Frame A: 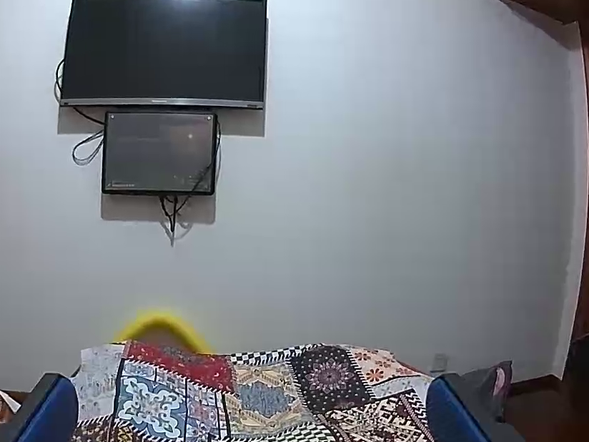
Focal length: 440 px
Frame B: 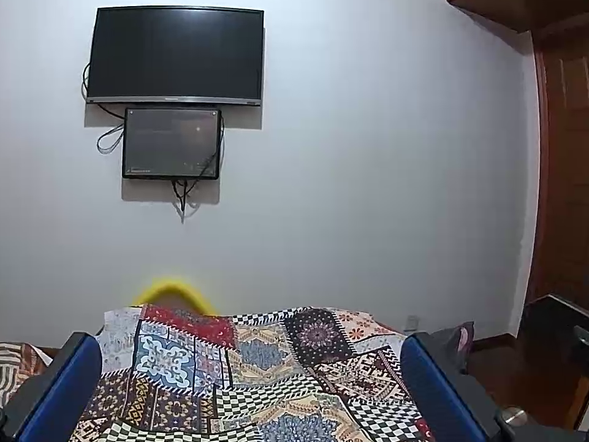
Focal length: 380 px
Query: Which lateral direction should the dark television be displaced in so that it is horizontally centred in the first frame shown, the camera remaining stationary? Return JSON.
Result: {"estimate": "right"}
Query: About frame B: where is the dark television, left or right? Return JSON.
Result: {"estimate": "left"}
